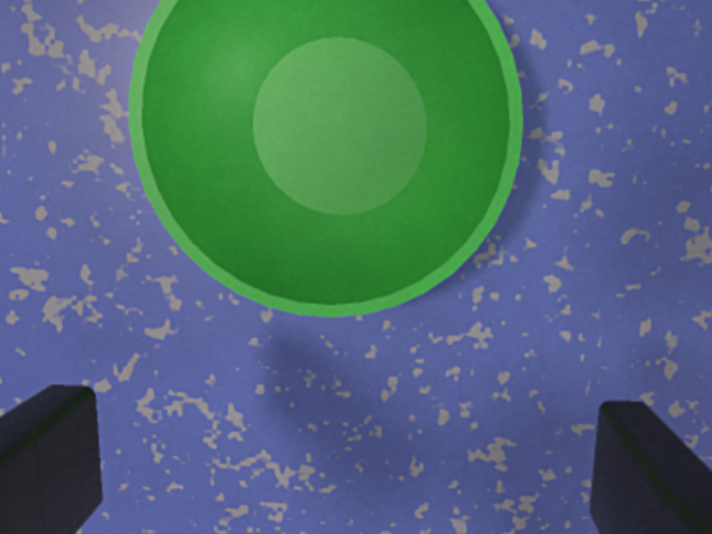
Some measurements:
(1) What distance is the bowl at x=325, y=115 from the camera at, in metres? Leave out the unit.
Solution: 0.183
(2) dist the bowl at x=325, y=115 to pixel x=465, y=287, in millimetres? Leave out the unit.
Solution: 61
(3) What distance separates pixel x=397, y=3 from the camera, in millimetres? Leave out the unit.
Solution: 168
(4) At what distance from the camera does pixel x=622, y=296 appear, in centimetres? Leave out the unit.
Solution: 18.7
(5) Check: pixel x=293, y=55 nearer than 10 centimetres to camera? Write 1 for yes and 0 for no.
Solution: 0
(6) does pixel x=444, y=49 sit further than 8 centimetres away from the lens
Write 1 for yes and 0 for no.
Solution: 1
